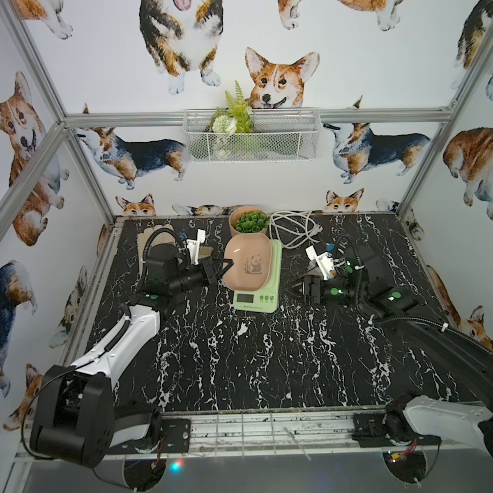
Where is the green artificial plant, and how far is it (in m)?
(249, 223), 1.027 m
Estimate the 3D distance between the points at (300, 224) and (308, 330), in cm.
43.7
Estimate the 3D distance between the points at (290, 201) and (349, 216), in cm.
25.0
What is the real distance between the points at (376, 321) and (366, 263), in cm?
10.7
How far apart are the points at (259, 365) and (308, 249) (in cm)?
37.6
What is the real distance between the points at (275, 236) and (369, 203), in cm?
43.1
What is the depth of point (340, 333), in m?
0.927
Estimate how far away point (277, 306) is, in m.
0.734
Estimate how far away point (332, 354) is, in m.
0.882
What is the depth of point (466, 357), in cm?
46.9
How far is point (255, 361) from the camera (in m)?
0.876
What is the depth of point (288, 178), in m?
1.156
